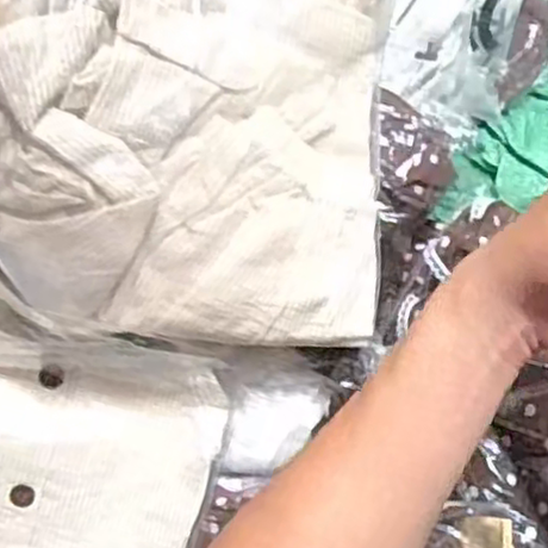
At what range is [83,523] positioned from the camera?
0.58 m

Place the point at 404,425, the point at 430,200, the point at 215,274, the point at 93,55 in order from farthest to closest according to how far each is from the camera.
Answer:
the point at 430,200 → the point at 215,274 → the point at 93,55 → the point at 404,425

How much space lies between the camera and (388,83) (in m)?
0.58

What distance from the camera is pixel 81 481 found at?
1.889ft

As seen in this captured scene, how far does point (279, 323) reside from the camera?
0.52 meters

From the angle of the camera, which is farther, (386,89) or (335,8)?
(386,89)

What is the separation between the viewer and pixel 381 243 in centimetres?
54.7

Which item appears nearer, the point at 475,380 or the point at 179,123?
the point at 475,380

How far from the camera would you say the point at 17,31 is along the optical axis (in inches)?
17.07

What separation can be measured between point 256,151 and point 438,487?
23.6 cm

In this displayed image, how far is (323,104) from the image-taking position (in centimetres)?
52.8

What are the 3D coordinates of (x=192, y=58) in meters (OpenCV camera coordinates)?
(-0.044, -0.120, 0.476)

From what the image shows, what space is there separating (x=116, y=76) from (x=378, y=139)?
176 mm

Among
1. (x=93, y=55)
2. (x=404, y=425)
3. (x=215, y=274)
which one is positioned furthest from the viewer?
(x=215, y=274)

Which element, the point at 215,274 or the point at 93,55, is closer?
the point at 93,55

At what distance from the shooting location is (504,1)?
1.953 feet

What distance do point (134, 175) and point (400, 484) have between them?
0.23 m

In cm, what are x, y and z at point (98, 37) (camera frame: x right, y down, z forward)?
(-9.1, -12.4, 45.6)

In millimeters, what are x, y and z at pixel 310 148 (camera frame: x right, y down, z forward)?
(24, -79, 524)

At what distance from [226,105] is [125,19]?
0.07m

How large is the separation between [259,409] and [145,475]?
0.09m

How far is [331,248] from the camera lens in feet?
1.72

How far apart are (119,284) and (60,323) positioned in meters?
0.04
